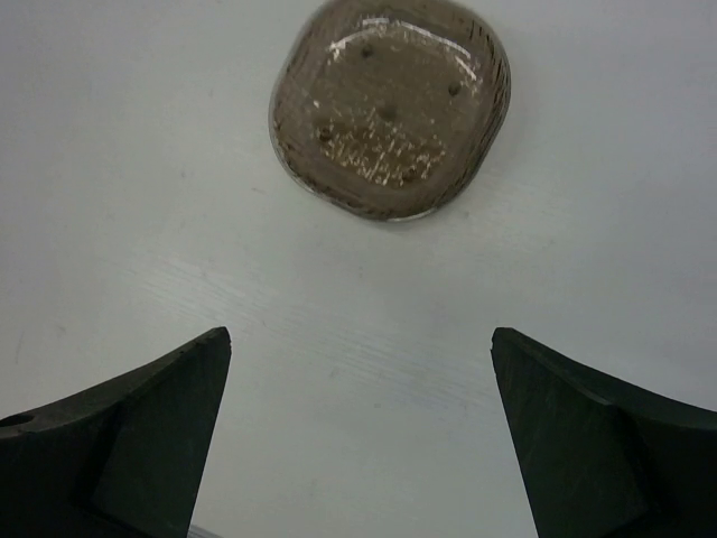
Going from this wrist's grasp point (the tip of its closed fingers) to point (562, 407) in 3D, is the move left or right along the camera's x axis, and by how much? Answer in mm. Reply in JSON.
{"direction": "right", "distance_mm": 46}

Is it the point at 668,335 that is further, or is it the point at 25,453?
the point at 668,335

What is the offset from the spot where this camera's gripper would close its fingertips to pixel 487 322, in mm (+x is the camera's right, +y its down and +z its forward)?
(88, 11, 156)

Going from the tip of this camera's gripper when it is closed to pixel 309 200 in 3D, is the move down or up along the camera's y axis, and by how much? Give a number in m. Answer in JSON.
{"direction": "up", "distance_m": 0.076}

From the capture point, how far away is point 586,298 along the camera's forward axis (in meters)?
0.29

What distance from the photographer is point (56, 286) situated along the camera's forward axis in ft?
1.19

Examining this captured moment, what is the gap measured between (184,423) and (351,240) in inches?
8.57

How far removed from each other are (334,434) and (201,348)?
0.742 ft

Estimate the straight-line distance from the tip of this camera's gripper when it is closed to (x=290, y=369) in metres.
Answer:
0.20

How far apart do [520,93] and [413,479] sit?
0.918 feet

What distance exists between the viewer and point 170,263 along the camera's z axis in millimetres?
343

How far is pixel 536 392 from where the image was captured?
0.11 metres

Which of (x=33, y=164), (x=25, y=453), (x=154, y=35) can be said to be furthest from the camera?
(x=33, y=164)

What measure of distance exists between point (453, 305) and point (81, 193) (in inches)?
12.10

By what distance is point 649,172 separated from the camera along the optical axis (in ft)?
0.93

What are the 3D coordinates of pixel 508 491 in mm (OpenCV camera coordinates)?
(101, 154, 308)

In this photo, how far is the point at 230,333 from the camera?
1.105ft

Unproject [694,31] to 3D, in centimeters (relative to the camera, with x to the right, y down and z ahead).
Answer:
(20.8, -15.1, 27.5)

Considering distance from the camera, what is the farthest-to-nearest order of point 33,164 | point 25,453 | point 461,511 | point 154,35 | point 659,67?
point 33,164 → point 154,35 → point 461,511 → point 659,67 → point 25,453

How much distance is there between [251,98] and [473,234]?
19.1cm

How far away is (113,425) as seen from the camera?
81 millimetres

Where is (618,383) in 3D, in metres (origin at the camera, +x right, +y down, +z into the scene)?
(0.055, 0.024, 0.094)

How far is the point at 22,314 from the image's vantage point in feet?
1.21

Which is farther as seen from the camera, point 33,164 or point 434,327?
point 33,164

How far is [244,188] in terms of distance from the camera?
330 mm

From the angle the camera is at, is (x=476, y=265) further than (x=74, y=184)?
No
